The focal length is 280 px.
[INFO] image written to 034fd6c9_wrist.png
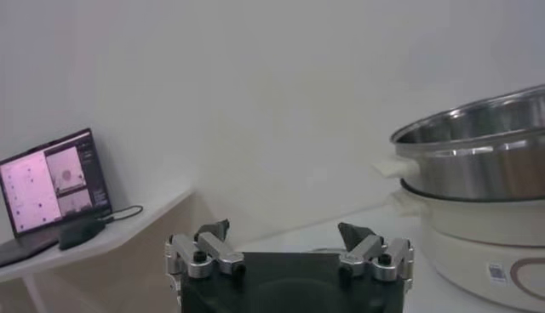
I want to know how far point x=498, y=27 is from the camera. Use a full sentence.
In this image, the depth of point x=498, y=27 is roughly 0.624 m.
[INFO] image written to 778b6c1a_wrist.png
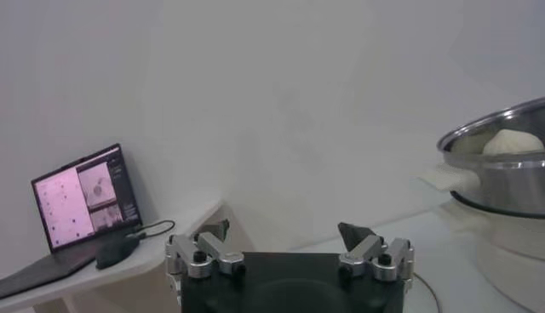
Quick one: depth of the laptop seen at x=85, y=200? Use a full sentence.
In this image, the depth of the laptop seen at x=85, y=200 is roughly 0.855 m.
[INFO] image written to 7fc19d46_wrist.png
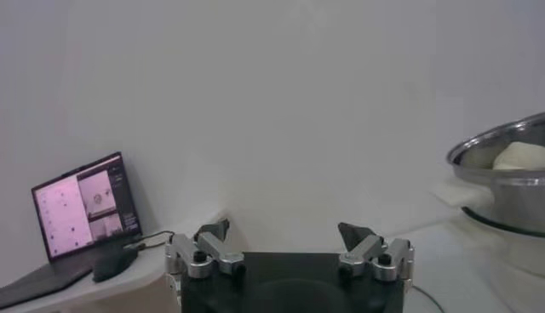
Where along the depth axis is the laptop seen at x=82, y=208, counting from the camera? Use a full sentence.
The camera's distance to the laptop seen at x=82, y=208 comes out to 0.845 m.
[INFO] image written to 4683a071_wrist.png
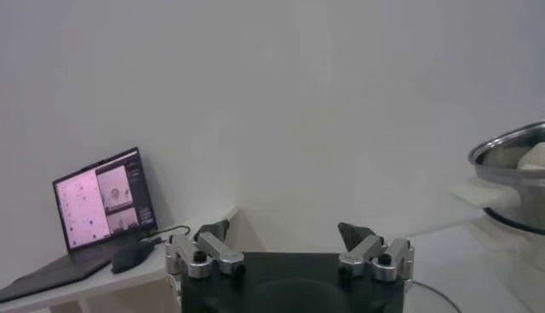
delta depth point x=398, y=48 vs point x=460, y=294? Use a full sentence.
Behind point x=460, y=294, at a greater camera distance, sits point x=398, y=48, by 0.176 m.
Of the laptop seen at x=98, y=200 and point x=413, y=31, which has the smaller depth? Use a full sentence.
When the laptop seen at x=98, y=200 and point x=413, y=31 are compared by distance to the camera, the closer is point x=413, y=31.
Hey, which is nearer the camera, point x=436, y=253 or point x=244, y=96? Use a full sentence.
From the camera's viewpoint, the closer of point x=436, y=253 and point x=244, y=96 is point x=436, y=253.
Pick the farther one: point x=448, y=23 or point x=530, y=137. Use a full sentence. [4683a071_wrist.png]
Comparing point x=448, y=23 with point x=530, y=137, the object at greater depth is point x=448, y=23.
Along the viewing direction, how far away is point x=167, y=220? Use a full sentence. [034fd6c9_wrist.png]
Relative to the camera, point x=167, y=220 sits at a depth of 0.847 m.
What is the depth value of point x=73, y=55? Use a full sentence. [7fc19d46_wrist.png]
Looking through the camera, point x=73, y=55 is about 0.827 m away.
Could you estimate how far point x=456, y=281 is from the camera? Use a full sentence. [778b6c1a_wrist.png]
From where the picture was taken, point x=456, y=281 is about 0.456 m away.
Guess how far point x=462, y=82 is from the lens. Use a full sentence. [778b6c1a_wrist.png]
The range from the camera to point x=462, y=82 is 0.631 m.
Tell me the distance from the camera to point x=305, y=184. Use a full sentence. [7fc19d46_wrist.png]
From where the picture was taken, point x=305, y=184 is about 0.732 m away.
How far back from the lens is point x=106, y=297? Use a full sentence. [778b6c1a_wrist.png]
In camera coordinates, point x=106, y=297 has a depth of 0.935 m.
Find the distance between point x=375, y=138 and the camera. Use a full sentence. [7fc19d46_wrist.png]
The camera sees point x=375, y=138 at a depth of 0.678 m.
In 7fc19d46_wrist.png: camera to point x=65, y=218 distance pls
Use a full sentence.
In camera coordinates, point x=65, y=218 has a depth of 0.863 m.
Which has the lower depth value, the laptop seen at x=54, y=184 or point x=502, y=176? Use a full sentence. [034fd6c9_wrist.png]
Of the laptop seen at x=54, y=184 and point x=502, y=176, the shallower in depth is point x=502, y=176.
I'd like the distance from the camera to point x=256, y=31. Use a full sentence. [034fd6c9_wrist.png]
From where the picture was taken, point x=256, y=31 is about 0.712 m away.
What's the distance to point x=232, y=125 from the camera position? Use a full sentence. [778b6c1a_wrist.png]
The camera sees point x=232, y=125 at a depth of 0.762 m.
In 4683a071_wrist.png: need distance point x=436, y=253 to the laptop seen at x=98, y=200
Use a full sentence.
Going straight from point x=436, y=253 to the laptop seen at x=98, y=200 covers 0.939 m.
